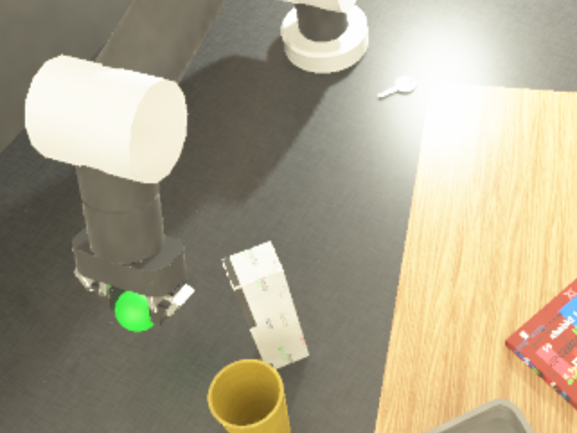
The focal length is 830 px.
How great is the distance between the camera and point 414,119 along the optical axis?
1056 mm

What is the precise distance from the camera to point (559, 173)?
972mm

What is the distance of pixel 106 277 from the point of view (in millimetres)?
799

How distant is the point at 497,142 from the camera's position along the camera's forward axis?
1.014 metres

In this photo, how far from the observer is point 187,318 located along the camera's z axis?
3.065ft

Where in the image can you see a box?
(266, 304)

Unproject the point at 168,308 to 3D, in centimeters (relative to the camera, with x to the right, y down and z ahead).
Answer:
(-11.3, 8.9, 81.4)

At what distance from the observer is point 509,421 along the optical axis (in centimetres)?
79.4

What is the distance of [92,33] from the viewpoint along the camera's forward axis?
1.191 metres

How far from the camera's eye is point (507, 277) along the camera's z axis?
35.40 inches
